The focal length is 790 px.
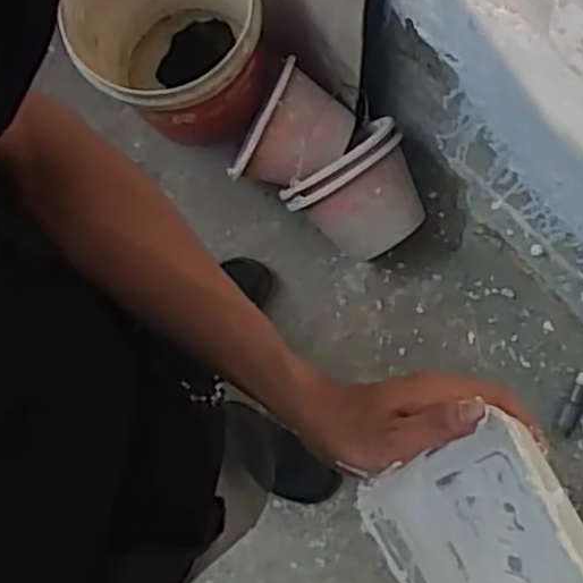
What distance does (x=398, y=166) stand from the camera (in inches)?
55.18

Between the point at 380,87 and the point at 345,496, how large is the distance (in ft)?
2.610

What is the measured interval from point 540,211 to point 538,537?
3.102 ft

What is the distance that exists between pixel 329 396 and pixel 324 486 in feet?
3.465

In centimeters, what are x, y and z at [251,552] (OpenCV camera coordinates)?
(-7.4, 49.7, 158.0)

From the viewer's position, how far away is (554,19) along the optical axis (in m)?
0.815

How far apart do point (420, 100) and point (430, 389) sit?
3.457 ft

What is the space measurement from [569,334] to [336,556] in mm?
624

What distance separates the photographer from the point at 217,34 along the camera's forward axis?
65.61 inches

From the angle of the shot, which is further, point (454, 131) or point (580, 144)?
point (454, 131)

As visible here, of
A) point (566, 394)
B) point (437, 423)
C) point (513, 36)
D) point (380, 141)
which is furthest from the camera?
point (566, 394)

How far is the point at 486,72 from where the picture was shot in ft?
3.479

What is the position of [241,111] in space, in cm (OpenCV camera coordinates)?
(-10.3, -36.7, 159.3)

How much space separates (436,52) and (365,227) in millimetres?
374

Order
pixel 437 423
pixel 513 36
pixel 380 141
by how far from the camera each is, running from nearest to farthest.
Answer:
pixel 437 423, pixel 513 36, pixel 380 141

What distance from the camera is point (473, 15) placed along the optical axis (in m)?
0.957

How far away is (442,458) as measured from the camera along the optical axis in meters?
0.500

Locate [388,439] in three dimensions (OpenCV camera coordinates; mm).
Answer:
(56, 84, 457)

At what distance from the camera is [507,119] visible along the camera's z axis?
1121 millimetres

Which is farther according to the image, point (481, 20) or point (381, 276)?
point (381, 276)

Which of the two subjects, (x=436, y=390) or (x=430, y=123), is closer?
(x=436, y=390)

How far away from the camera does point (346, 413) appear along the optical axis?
0.482 metres

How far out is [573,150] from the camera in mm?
1021
